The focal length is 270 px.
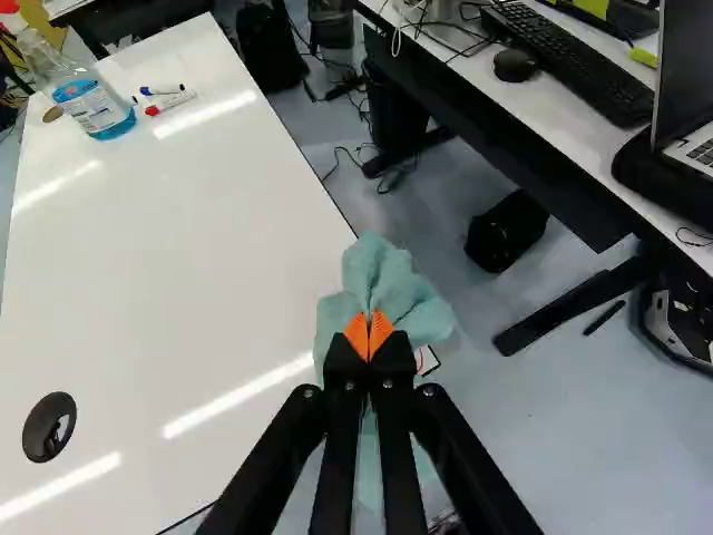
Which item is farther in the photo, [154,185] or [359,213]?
[359,213]

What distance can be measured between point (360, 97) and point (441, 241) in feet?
3.963

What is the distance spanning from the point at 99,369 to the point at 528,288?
1328mm

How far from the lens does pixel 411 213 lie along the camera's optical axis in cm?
135.5

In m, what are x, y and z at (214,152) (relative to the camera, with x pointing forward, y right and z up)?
(0.524, -0.304, 0.249)

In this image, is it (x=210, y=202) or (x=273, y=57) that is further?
(x=273, y=57)

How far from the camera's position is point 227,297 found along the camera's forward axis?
15.17 inches

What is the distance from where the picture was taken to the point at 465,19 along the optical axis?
0.583 meters

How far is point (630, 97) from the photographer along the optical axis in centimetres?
40.1

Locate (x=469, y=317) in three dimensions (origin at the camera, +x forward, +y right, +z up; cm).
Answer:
(111.6, 42.8, -16.5)

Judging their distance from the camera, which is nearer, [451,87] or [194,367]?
[194,367]

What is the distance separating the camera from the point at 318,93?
5.993 feet

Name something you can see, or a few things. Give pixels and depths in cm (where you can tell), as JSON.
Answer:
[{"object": "upright spray bottle", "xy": [95, 110], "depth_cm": 53.1}, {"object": "bench", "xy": [199, 269], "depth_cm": 41.0}, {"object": "round black cap", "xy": [49, 426]}]

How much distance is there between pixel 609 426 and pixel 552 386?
0.218 m

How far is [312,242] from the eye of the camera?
16.39 inches

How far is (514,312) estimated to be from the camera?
3.640ft

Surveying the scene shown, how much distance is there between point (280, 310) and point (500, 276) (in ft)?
3.542

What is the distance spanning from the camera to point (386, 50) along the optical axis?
77.7 cm
